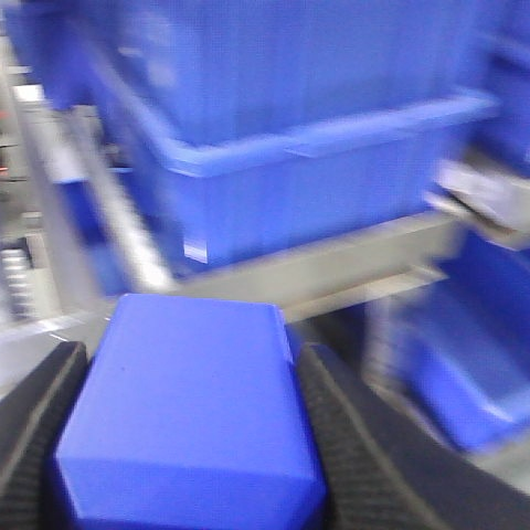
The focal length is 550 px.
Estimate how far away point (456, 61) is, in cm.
60.5
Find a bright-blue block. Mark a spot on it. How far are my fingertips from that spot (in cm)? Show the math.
Where the fingertips would meet: at (194, 383), depth ≈ 12.0 cm
Bright-blue block: at (189, 425), depth ≈ 9.2 cm
Ahead = object depth - fingertip depth = 9.2 - 12.0 = -2.8 cm
Right of the fingertips ≈ -0.1 cm
Down from the fingertips ≈ 0.0 cm
Distance = √(ahead² + right² + down²) = √((-2.8)² + (-0.1)² + 0.0²) = 2.8 cm
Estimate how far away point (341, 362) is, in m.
0.11
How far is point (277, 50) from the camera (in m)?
0.52
